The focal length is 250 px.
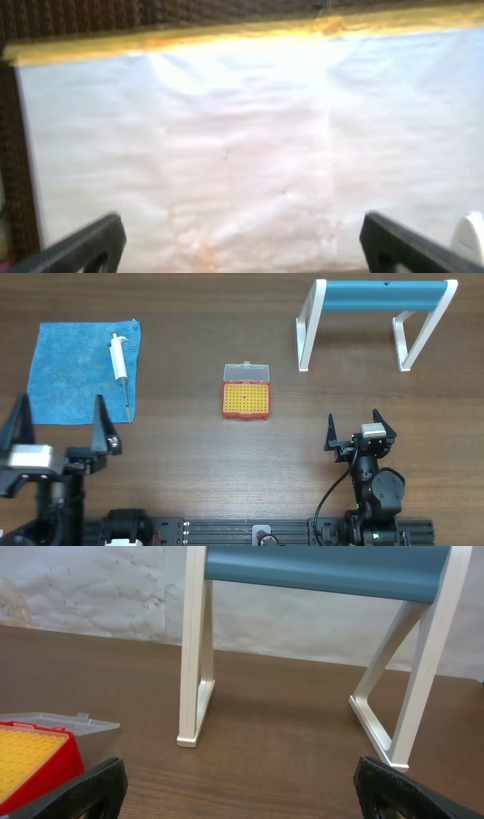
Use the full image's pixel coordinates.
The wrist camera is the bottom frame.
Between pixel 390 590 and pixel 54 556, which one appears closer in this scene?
pixel 390 590

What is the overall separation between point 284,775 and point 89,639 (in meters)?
0.574

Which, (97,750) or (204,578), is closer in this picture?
(204,578)

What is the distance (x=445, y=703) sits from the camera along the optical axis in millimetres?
507

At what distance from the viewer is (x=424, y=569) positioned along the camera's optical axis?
0.883 ft

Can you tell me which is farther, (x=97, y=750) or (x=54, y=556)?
(x=54, y=556)

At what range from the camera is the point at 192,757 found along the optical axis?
0.326 meters

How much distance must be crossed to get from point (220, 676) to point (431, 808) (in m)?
0.463

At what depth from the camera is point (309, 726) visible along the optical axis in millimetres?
404

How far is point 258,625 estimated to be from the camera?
0.601 metres

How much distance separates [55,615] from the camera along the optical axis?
0.624 m

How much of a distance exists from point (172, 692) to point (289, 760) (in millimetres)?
237

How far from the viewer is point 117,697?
42.3cm

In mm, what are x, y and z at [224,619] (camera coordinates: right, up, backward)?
(-38, 158, -601)

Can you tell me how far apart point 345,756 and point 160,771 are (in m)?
0.253

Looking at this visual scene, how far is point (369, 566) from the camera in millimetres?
272

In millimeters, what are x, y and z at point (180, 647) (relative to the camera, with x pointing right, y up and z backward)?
(-152, 93, -623)

